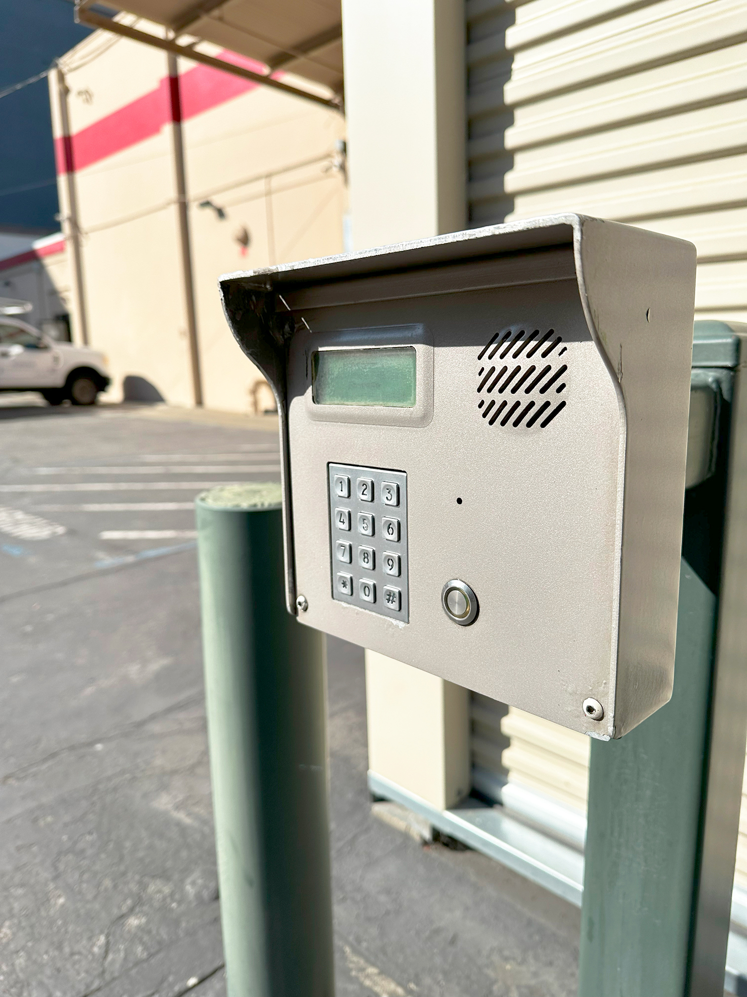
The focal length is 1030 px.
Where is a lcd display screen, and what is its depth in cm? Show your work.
Pixel: (364, 377)
Endpoints: (311, 377), (414, 377)
Size in the image = 414 - 311 = 103 px
Actual size ~ 6.4 cm
Distance = focal length * actual size / size in the image = 1030 * 6.4 / 103 = 64.0 cm
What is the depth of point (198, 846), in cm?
92.7
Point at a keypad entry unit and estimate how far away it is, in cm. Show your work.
Pixel: (368, 537)
Endpoints: (360, 467), (382, 615)
Size in the image = sqrt((382 - 360)**2 + (615 - 467)**2) = 150 px
Actual size ~ 9.4 cm
Distance = focal length * actual size / size in the image = 1030 * 9.4 / 150 = 64.5 cm
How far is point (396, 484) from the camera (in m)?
0.64
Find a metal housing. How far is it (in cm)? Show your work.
Pixel: (512, 481)
Endpoints: (416, 242), (619, 733)
Size in the image = sqrt((619 - 416)**2 + (733 - 242)**2) = 531 px
Actual size ~ 30.9 cm
Distance = focal length * actual size / size in the image = 1030 * 30.9 / 531 = 59.9 cm
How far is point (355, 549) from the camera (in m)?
0.66
